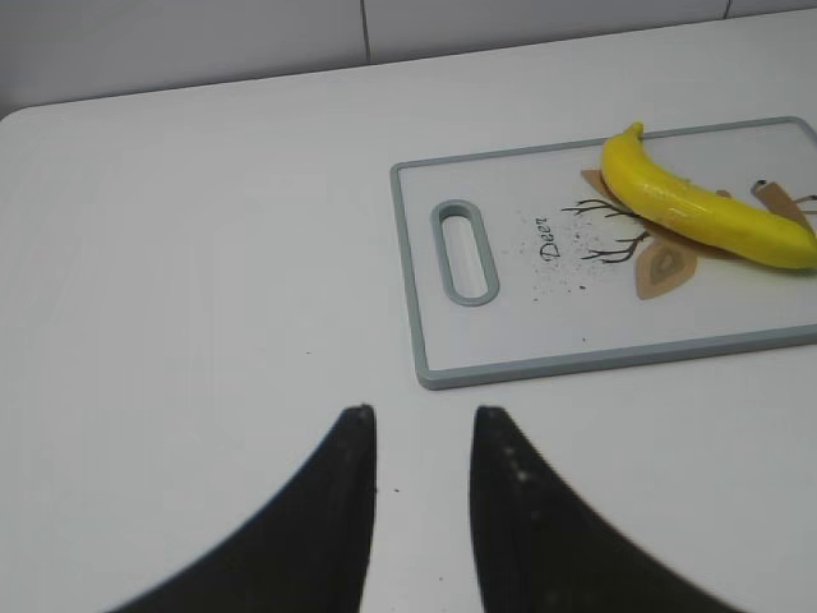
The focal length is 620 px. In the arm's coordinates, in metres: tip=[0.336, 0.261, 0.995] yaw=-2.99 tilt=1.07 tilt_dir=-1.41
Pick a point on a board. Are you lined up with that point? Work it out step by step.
Board: pixel (575, 365)
Spot straight below the gripper: below the picture
Error right in the picture ≈ 0.100 m
Error up in the picture ≈ 0.177 m
Picture right, in the arm's axes = (cos(yaw), sin(yaw)) = (cos(-2.99), sin(-2.99)) = (-0.989, -0.151)
Picture up, in the arm's axes = (-sin(yaw), cos(yaw)) = (0.151, -0.989)
Move = error right * picture right + error up * picture up = 0.100 * (-0.989, -0.151) + 0.177 * (0.151, -0.989) = (-0.072, -0.190) m
New position = tip + move = (0.336, 0.261) + (-0.072, -0.190) = (0.264, 0.071) m
Length of the move = sqrt((-0.072)^2 + (-0.190)^2) = 0.203 m
Lined up (within 0.02 m)? 0.203 >= 0.02, so no
